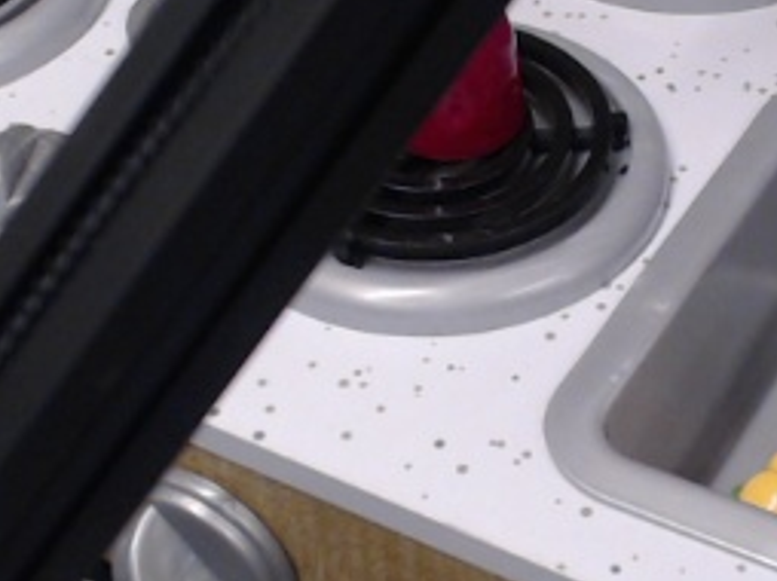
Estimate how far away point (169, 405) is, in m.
0.185
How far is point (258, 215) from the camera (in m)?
0.179
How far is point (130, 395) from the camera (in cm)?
18.1
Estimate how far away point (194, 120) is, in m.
0.175
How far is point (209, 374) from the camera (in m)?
0.187
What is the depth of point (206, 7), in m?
0.179
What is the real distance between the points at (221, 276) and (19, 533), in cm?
3.2
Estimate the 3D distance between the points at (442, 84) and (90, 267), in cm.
3.8
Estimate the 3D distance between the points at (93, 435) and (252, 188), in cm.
2.9
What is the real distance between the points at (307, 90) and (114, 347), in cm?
3.1
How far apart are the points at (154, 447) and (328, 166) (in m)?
0.034
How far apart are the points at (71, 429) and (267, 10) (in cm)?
4.4
